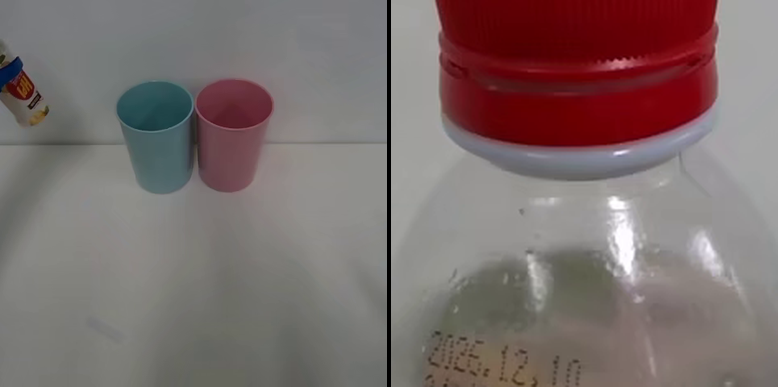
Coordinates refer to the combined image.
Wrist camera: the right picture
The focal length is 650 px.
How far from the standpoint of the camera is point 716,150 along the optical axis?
11.74 inches

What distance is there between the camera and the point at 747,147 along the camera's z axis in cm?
30.3

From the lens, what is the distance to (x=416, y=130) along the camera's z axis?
25.4cm

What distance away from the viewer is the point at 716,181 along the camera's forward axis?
29.6 cm

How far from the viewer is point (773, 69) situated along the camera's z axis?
0.291 m

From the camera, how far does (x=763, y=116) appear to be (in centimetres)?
29.9

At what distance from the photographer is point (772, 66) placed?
0.950 feet
